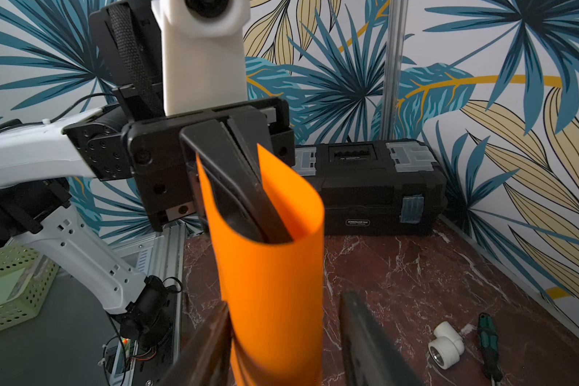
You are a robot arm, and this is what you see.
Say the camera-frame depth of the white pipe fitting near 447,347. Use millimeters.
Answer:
423 millimeters
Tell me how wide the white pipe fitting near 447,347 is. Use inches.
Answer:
2.4 inches
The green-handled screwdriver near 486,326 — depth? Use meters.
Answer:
0.446 meters
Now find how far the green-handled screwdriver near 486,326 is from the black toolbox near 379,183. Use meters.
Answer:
0.304 meters
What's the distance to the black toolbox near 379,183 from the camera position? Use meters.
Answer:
0.575 meters
